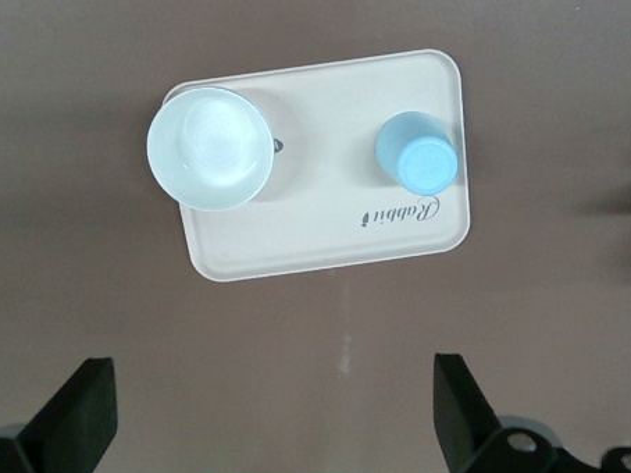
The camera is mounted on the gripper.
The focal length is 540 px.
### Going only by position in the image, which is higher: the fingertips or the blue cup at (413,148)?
The blue cup at (413,148).

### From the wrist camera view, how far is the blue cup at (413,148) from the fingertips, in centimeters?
34.5cm.

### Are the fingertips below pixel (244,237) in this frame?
Yes.

